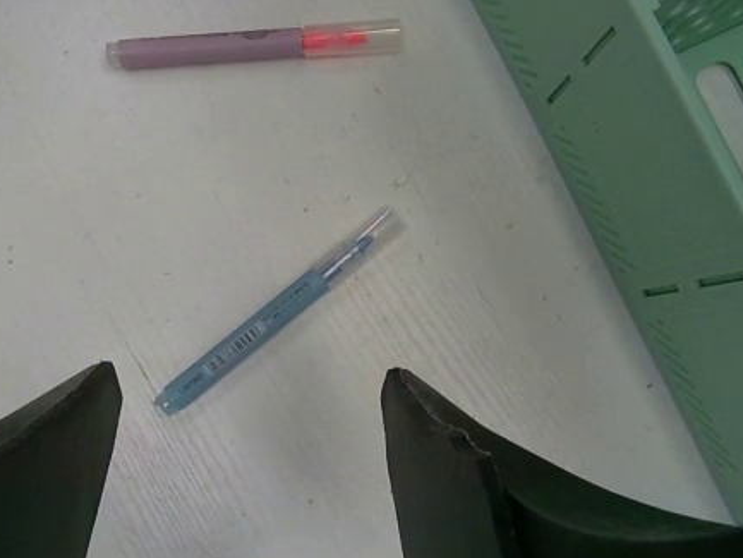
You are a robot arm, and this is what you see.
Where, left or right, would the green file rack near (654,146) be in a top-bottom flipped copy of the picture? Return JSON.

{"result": "right"}

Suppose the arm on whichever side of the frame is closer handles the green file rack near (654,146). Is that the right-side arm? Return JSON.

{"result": "yes"}

